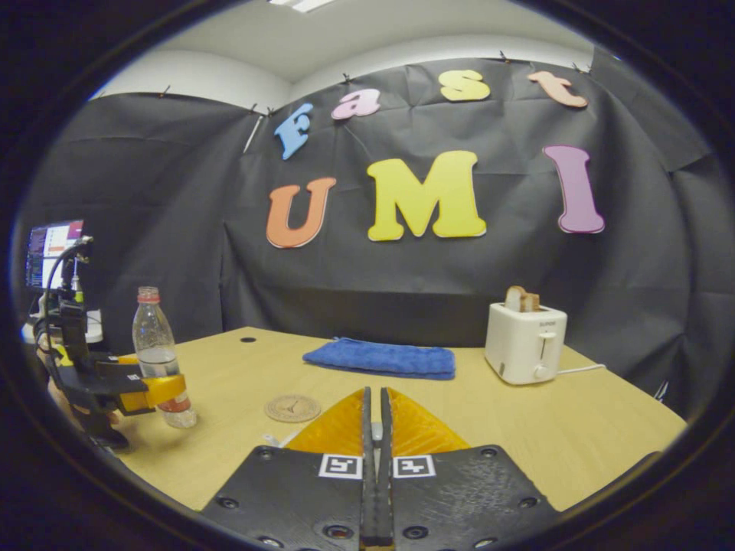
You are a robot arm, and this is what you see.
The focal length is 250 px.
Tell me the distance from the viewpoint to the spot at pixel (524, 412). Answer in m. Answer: 0.277m.
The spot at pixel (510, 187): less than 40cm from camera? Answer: No.
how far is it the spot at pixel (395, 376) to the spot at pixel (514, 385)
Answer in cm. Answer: 26.2cm.
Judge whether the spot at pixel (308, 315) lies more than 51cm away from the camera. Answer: Yes.
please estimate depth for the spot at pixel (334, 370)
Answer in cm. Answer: 53.6cm.
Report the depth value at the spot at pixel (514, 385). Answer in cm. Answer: 38.1cm.
